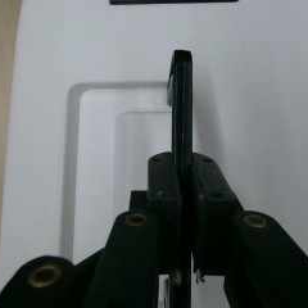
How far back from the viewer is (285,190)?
12.0cm

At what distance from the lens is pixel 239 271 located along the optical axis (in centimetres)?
6.5

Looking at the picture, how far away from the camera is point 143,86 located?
5.22 inches

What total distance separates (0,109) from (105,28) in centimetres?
29.4

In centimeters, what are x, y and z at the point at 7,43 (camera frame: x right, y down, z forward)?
(-20.4, -15.4, 38.3)

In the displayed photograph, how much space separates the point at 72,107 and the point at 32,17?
0.053 m

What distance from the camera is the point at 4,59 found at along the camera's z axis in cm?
37.8

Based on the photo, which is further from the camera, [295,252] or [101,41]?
[101,41]

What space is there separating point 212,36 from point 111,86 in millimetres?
53

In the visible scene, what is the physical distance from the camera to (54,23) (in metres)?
0.139

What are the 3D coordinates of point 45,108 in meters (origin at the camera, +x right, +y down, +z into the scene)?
(-0.053, -0.022, 0.135)

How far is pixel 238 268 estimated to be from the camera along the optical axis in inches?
2.58

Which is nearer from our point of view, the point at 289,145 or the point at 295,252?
the point at 295,252

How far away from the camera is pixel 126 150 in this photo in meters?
0.130

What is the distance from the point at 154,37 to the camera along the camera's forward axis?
5.16 inches

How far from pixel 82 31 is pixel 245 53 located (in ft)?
0.258
